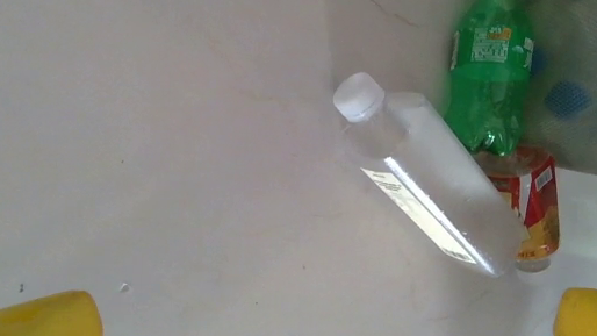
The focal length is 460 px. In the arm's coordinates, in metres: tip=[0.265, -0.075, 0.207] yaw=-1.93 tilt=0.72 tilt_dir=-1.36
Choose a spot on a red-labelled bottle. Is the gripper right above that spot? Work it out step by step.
Red-labelled bottle: at (537, 208)
Going straight down, the gripper lands at: (117, 187)
Offset right in the picture ≈ 0.316 m
Offset up in the picture ≈ -0.048 m
Picture right, in the arm's axes = (cos(yaw), sin(yaw)) = (cos(-1.93), sin(-1.93)) = (-0.352, -0.936)
Picture up, in the arm's axes = (-sin(yaw), cos(yaw)) = (0.936, -0.352)
Move = offset right * picture right + offset up * picture up = 0.316 * (-0.352, -0.936) + (-0.048) * (0.936, -0.352) = (-0.156, -0.279) m
Goal = tip + move = (0.265, -0.075) + (-0.156, -0.279) = (0.109, -0.354) m
Length of the move = sqrt((-0.156)^2 + (-0.279)^2) = 0.320 m
Lined up (within 0.02 m)? 0.320 >= 0.02, so no
